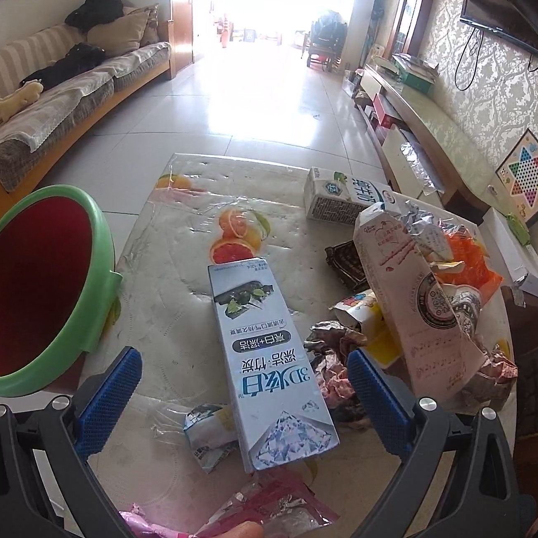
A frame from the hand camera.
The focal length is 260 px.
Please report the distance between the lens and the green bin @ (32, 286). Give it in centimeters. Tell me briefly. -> From the lens, the green bin @ (32, 286) is about 30.1 centimeters away.
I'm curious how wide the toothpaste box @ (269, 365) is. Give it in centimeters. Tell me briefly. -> The span of the toothpaste box @ (269, 365) from edge to edge is 4.8 centimeters.
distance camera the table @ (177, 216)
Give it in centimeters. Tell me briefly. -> The distance between the lens and the table @ (177, 216) is 26.4 centimeters.
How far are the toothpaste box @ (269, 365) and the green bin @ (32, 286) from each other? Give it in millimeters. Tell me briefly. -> The straight-line distance between the toothpaste box @ (269, 365) and the green bin @ (32, 286) is 389 millimeters.
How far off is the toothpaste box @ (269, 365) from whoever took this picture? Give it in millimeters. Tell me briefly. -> The toothpaste box @ (269, 365) lies at roughly 140 millimeters from the camera.
